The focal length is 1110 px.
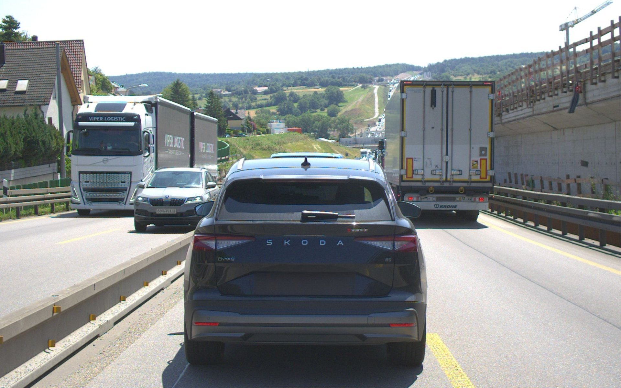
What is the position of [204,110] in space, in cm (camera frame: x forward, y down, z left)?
(4689, -334, 440)

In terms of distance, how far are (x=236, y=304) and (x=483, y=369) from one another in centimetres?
221

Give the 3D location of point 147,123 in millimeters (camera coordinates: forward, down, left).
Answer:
(36797, -2207, 5324)

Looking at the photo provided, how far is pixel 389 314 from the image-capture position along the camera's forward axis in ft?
24.3

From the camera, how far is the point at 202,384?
25.8 feet

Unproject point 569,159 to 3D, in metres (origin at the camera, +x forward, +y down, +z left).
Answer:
(46.91, -1.27, -11.06)

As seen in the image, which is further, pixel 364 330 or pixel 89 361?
pixel 89 361

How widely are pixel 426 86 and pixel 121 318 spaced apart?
20480mm

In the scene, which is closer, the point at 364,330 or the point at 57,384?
the point at 364,330

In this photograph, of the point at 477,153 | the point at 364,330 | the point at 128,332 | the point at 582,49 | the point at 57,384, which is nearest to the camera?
the point at 364,330

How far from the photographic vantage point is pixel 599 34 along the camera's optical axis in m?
35.1

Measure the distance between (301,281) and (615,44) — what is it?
93.4 feet

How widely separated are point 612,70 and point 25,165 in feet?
140

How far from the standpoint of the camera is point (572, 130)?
4631cm

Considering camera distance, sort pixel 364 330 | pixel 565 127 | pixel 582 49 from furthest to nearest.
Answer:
pixel 565 127 > pixel 582 49 > pixel 364 330

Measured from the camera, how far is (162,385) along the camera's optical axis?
25.7ft

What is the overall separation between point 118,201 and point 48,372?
95.6ft

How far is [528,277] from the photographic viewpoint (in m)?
15.9

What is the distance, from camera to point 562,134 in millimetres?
48262

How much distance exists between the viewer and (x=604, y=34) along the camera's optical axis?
115ft

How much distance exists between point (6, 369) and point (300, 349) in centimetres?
194

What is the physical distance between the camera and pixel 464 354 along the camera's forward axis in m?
9.22

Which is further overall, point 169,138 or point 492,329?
point 169,138
